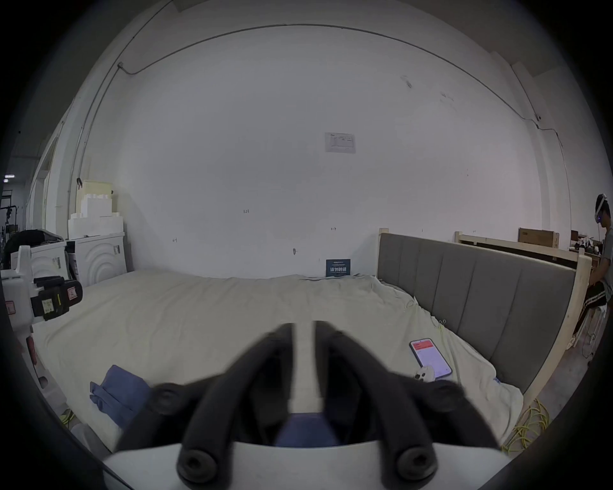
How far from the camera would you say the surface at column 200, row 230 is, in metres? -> Estimated at 1.216 metres.
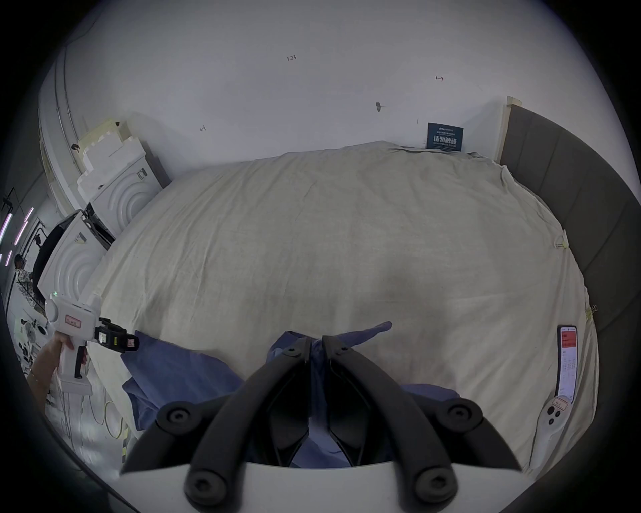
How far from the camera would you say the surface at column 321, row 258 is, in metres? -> Estimated at 0.349 metres.
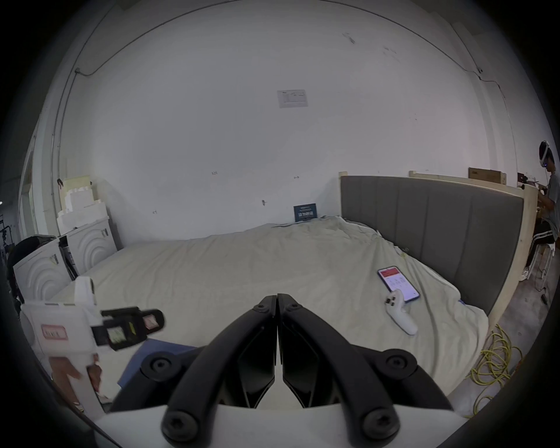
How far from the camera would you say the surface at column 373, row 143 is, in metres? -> Estimated at 1.160 metres.
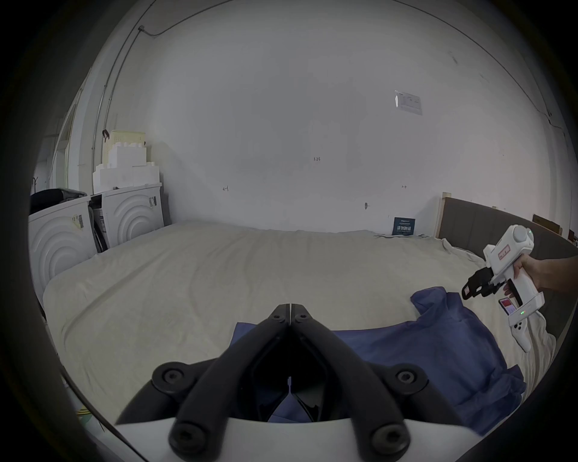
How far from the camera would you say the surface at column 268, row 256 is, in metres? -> Estimated at 0.682 metres.
